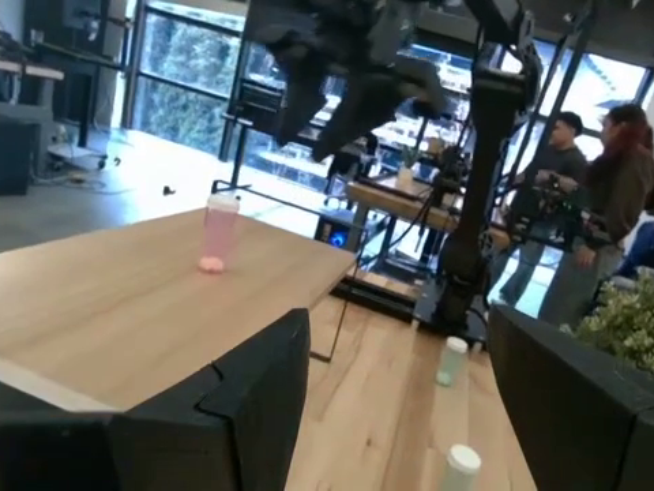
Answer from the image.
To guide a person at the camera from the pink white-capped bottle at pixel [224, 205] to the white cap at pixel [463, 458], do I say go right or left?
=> Right.
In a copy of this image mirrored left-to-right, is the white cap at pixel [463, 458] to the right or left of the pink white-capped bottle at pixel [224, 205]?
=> Left.
